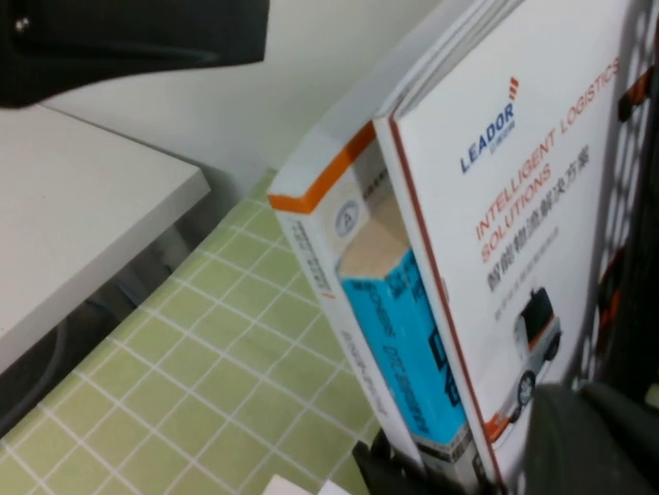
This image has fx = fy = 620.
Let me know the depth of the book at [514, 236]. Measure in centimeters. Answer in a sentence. The z-distance from the camera to the book at [514, 236] is 25 cm.
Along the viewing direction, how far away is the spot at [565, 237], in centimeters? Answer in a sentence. From the lens, the spot at [565, 237] is about 29 cm away.
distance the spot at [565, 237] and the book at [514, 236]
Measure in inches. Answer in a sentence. In the real scene, the spot at [565, 237] and the book at [514, 236] are separated by 2 in, point to point.
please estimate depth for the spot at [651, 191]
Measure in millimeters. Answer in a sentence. Seen from the camera, the spot at [651, 191] lies at a depth of 331 mm.
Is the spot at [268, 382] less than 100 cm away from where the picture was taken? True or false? true
